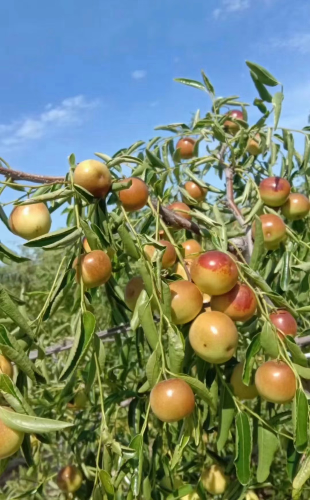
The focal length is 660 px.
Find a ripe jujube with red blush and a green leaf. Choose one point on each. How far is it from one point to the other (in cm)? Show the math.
Ripe jujube with red blush: at (213, 337), depth ~ 42.6 cm
Green leaf: at (243, 447), depth ~ 44.6 cm
Offset in the image plane ~ 8.0 cm
Depth offset = 44.6 - 42.6 = 2.0 cm
Distance = sqrt(offset in the image plane**2 + depth offset**2) = sqrt(8.0**2 + 2.0**2) = 8.2 cm
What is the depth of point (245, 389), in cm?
48.2
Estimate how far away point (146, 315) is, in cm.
40.5
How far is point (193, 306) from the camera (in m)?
0.440
